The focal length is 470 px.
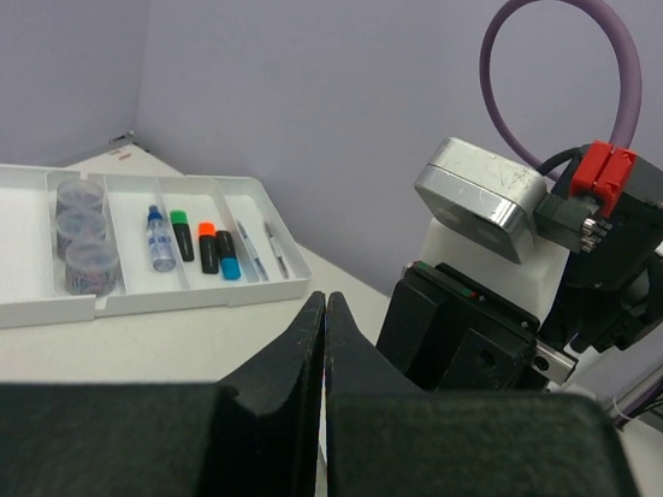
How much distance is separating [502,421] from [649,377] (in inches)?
33.69

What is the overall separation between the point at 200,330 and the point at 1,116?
1.383 feet

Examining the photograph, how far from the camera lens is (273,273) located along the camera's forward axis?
76.2 centimetres

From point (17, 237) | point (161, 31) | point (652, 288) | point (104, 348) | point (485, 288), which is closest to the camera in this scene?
point (485, 288)

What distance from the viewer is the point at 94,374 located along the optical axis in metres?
0.536

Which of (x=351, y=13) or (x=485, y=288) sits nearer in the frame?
(x=485, y=288)

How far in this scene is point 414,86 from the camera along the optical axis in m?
0.692

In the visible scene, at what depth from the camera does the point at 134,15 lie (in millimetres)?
796

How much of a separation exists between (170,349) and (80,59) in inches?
19.31

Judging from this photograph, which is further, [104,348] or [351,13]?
[351,13]

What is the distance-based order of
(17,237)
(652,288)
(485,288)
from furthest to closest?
1. (17,237)
2. (652,288)
3. (485,288)

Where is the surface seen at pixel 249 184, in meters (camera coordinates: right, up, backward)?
(-0.152, 0.119, -0.882)

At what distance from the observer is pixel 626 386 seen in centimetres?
74.6

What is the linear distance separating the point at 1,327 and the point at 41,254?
12.7cm

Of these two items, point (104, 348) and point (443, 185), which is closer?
point (443, 185)

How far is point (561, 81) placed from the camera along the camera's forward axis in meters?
0.608

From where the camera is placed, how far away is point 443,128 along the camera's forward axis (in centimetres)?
70.1

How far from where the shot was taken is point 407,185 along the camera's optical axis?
0.767 metres

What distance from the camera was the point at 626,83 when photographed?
0.163 meters

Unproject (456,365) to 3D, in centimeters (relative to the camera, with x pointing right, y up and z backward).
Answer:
(4.7, -4.4, -17.5)

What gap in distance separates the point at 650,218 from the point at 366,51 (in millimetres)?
581

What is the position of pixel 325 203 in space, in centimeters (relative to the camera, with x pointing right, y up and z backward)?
(-1.0, 8.0, -84.8)

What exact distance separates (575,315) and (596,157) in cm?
13.6
